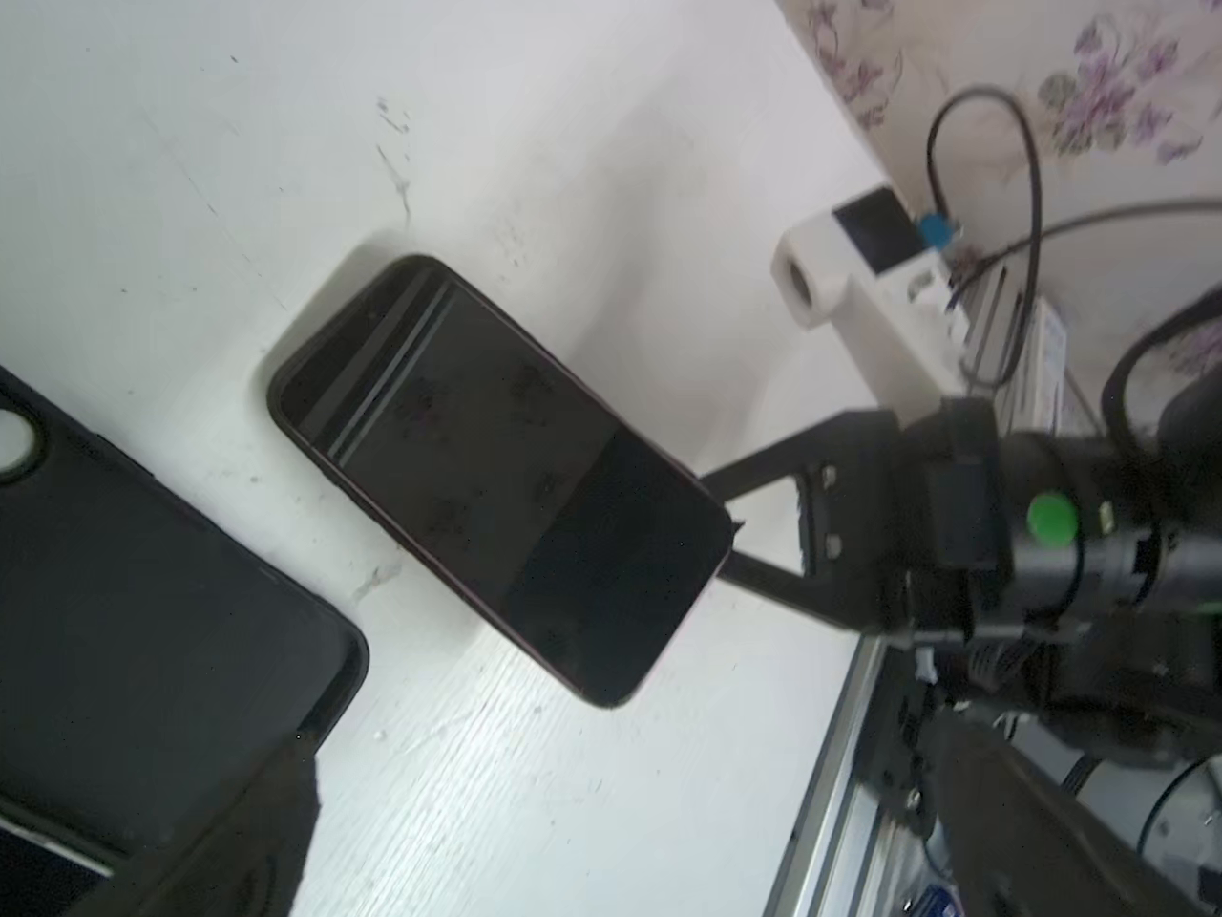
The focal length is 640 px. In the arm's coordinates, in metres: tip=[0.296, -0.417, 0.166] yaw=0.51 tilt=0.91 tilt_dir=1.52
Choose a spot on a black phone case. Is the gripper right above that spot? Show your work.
Black phone case: pixel (27, 631)
Spot straight below the gripper: (379, 661)
Error right in the picture ≈ -0.091 m
Error up in the picture ≈ 0.013 m
Picture right, in the arm's axes = (cos(yaw), sin(yaw)) = (cos(0.51), sin(0.51)) = (0.873, 0.488)
Picture up, in the arm's axes = (-sin(yaw), cos(yaw)) = (-0.488, 0.873)
Move = error right × picture right + error up × picture up = -0.091 × (0.873, 0.488) + 0.013 × (-0.488, 0.873) = (-0.086, -0.033) m
New position = tip + move = (0.296, -0.417) + (-0.086, -0.033) = (0.210, -0.450) m
Distance to move = √((-0.086)² + (-0.033)²) = 0.092 m
Lined up (within 0.02 m)? 0.092 ≥ 0.02, so no
